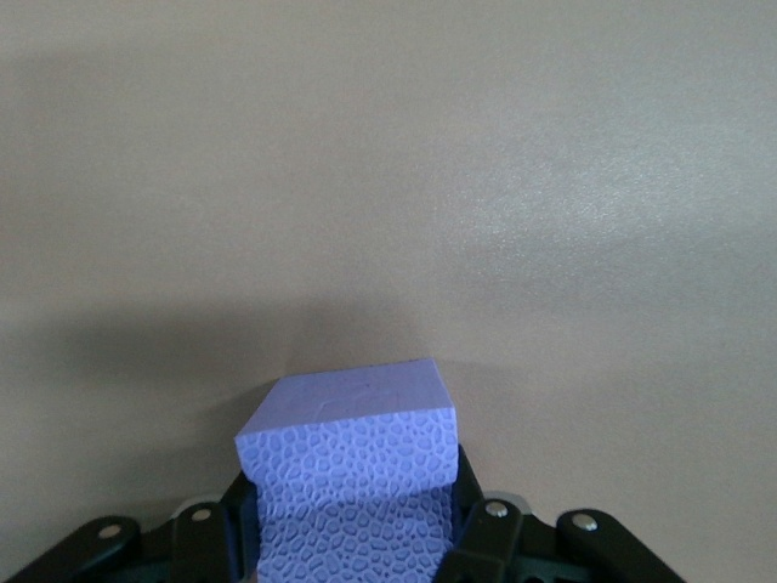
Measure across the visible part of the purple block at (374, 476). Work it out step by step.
Physical span ≈ 5.3 cm
Endpoints: (259, 491), (457, 466)
Span in pixels = √((457 − 259)² + (491 − 466)²) = 200 px
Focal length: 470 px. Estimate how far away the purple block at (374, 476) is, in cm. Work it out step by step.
Distance from the camera = focal length × physical span ÷ span in pixels = 470 × 5.3 ÷ 200 = 12.5 cm
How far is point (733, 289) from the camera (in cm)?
18.3
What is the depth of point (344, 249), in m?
0.182
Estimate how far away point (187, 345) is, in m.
0.183
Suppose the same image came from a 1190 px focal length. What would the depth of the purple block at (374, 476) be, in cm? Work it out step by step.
Distance from the camera = focal length × physical span ÷ span in pixels = 1190 × 5.3 ÷ 200 = 31.5 cm
